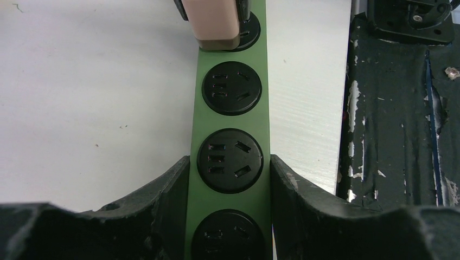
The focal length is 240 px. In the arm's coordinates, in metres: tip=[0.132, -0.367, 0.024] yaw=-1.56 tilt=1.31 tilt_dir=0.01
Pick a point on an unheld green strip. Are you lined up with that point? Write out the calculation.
Unheld green strip: pixel (249, 201)
Where the gripper would land if lowered vertically: (230, 160)
Error right in the picture ≈ 0.011 m
Error up in the picture ≈ -0.028 m
Picture right, in the arm's axes = (cos(yaw), sin(yaw)) = (cos(-1.56), sin(-1.56)) = (0.011, -1.000)
Picture up, in the arm's axes = (-sin(yaw), cos(yaw)) = (1.000, 0.011)
Move = error right × picture right + error up × picture up = 0.011 × (0.011, -1.000) + (-0.028) × (1.000, 0.011) = (-0.028, -0.011) m
Goal = tip + move = (0.132, -0.367) + (-0.028, -0.011) = (0.104, -0.378) m
Length of the move = √((-0.028)² + (-0.011)²) = 0.030 m
Lined up (within 0.02 m)? 0.030 ≥ 0.02, so no
